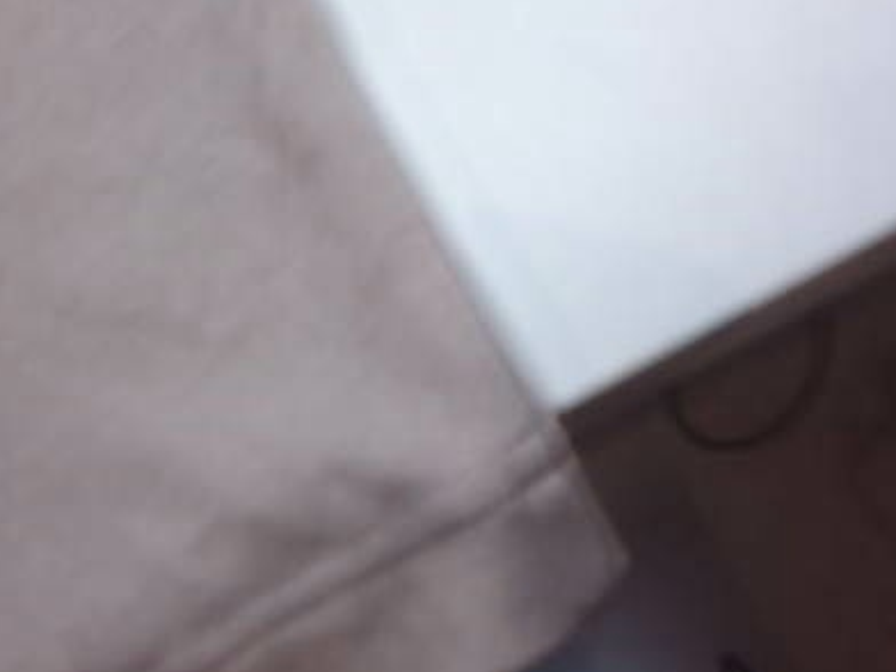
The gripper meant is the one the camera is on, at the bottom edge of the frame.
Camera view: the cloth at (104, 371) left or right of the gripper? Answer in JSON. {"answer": "left"}
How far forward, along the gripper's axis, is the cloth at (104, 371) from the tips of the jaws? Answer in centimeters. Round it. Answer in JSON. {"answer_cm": 8}
